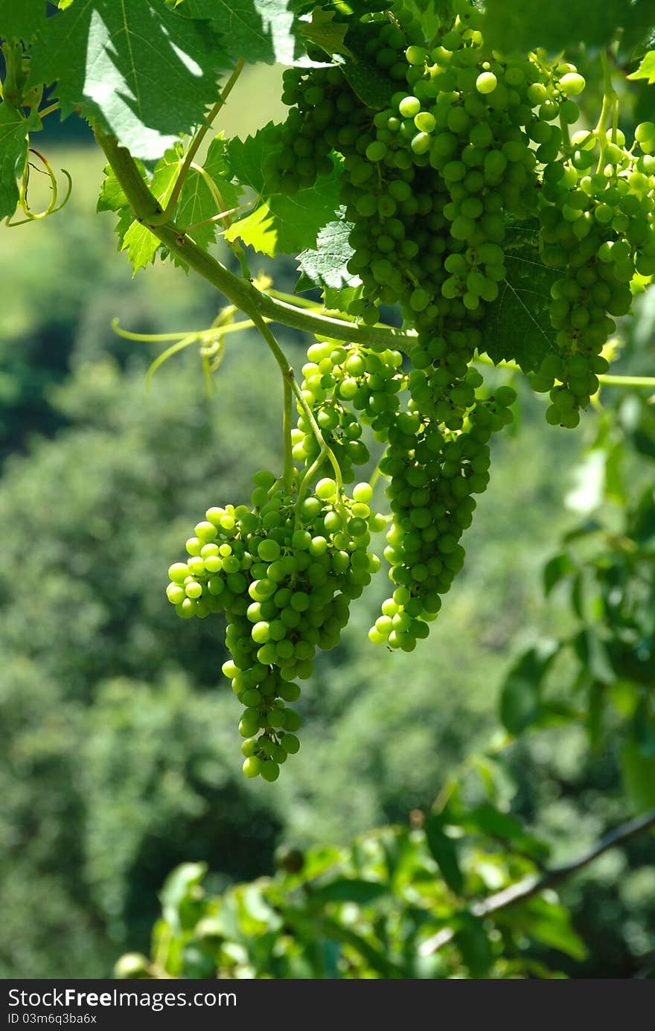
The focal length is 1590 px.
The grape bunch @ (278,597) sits 30.9 inches from the camera.
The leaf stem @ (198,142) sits 31.1 inches from the camera.
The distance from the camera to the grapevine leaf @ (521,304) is 31.1 inches.
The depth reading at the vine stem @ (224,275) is 31.3 inches.
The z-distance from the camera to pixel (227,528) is 32.6 inches.
